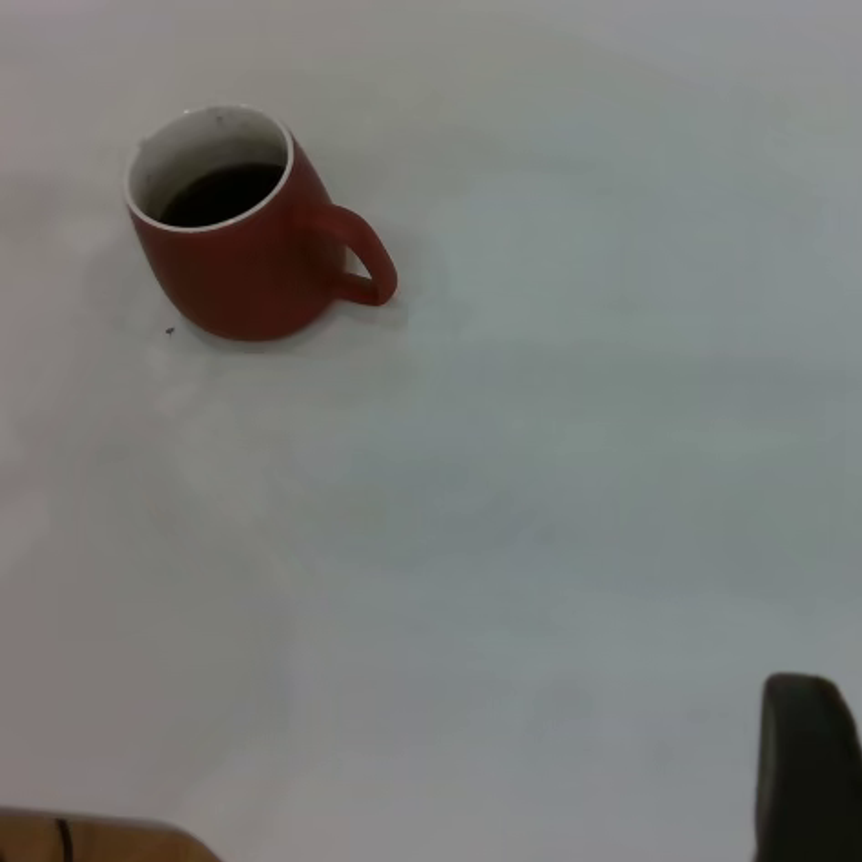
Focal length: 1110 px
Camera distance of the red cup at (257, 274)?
21.0 in
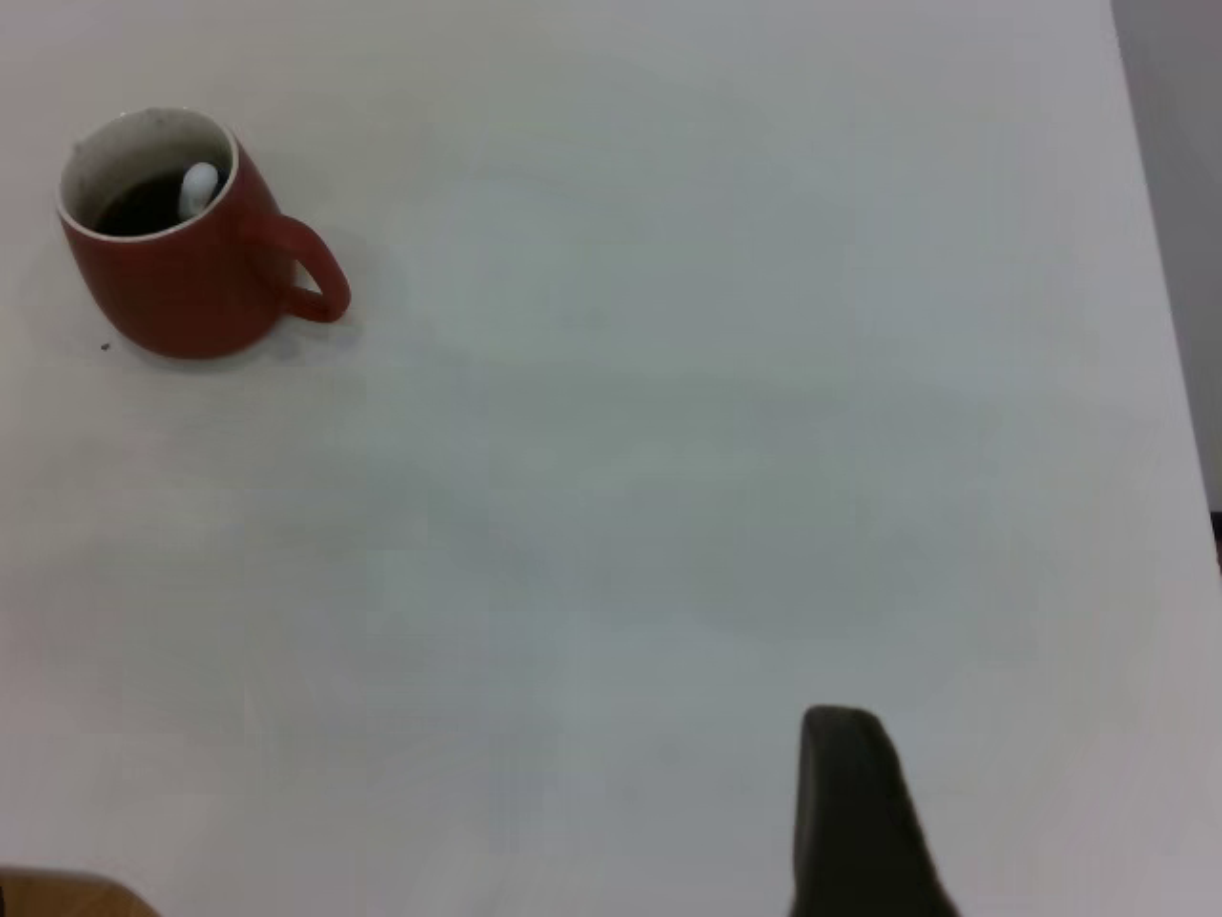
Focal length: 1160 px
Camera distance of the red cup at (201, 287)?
20.6 in
